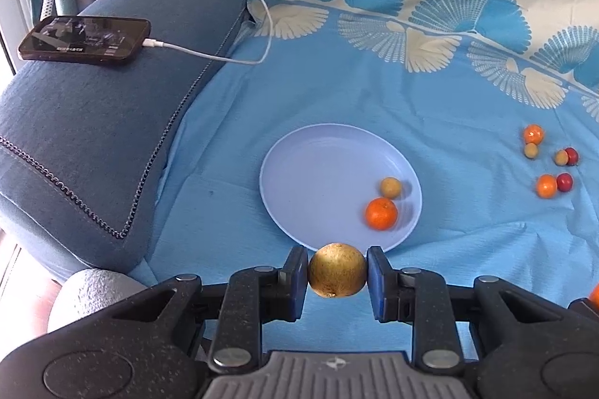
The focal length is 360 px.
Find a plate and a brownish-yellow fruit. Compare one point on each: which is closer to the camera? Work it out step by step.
Plate: pixel (311, 183), depth ≈ 42.5 cm
Brownish-yellow fruit: pixel (337, 269), depth ≈ 13.1 cm
Compare the depths: 13.1 < 42.5
Answer: brownish-yellow fruit
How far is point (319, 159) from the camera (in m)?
0.449
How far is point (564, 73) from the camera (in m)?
0.694
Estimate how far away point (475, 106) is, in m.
0.593
